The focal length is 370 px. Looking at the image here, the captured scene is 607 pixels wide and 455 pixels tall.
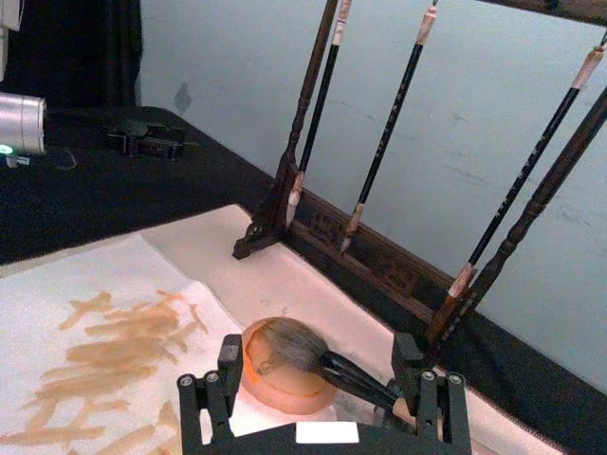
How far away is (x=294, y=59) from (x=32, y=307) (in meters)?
0.503

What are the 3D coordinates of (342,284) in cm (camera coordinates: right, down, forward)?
(5.4, 7.4, 48.4)

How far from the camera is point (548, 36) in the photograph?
0.383 meters

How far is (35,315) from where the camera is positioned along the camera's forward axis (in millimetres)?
343

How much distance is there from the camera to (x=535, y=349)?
46.9cm

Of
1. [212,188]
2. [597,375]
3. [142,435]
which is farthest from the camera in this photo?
[212,188]

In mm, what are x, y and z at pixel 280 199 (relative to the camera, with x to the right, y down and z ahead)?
(-26, -35, 466)

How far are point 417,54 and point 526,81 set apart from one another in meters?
0.175

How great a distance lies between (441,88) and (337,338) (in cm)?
33.3

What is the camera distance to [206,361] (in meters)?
0.345

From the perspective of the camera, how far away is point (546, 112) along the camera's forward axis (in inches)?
15.79

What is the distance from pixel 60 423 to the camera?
276mm

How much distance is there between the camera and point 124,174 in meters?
0.598

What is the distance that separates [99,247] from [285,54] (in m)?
0.422

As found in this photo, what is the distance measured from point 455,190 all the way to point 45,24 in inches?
35.04

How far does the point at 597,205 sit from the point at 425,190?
191 mm

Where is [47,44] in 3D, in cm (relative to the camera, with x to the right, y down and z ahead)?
(-55.1, -40.0, 80.5)

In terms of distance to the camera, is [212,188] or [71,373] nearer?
[71,373]

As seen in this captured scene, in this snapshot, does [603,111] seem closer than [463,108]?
Yes

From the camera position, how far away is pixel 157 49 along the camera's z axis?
87.5 cm

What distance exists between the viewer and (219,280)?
1.454 ft

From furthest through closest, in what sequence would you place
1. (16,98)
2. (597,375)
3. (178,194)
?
(178,194) → (597,375) → (16,98)

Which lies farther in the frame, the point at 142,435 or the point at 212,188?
the point at 212,188
